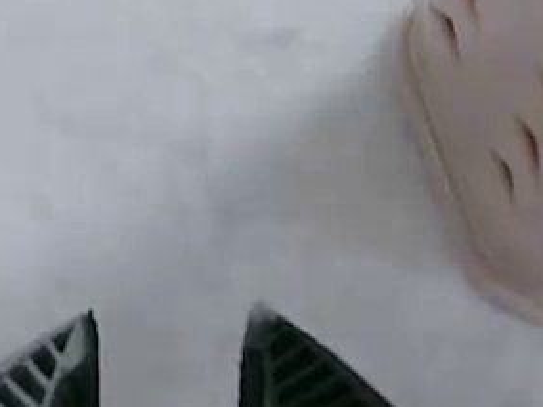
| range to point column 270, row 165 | 19.0 centimeters |
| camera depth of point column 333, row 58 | 19.5 centimeters |
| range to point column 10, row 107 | 19.2 centimeters |
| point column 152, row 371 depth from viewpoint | 18.1 centimeters |
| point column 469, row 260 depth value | 18.7 centimeters |
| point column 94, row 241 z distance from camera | 18.6 centimeters |
